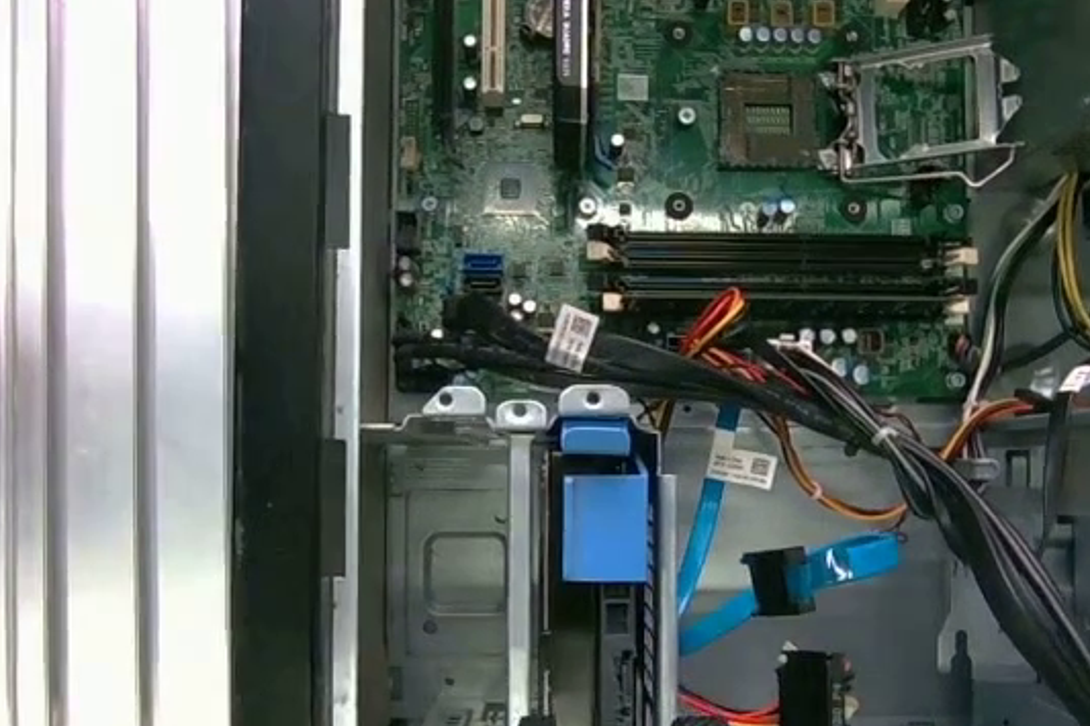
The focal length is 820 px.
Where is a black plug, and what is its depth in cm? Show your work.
Position in the image: (806, 706)
Endpoints: (780, 706), (853, 706)
Size in the image = 853 - 780 = 73 px
Physical size: about 1.7 cm
Depth = focal length * physical size / size in the image = 820 * 1.7 / 73 = 19.1 cm
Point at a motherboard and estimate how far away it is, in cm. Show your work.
Position in the image: (776, 148)
Endpoints: (396, 165), (961, 172)
Size in the image = sqrt((961 - 396)^2 + (172 - 165)^2) = 565 px
Physical size: about 23.2 cm
Depth = focal length * physical size / size in the image = 820 * 23.2 / 565 = 33.7 cm
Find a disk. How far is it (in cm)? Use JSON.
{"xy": [606, 649], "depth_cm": 20.4}
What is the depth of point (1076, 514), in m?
0.274
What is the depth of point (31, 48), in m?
0.358
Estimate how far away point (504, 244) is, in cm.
34.3
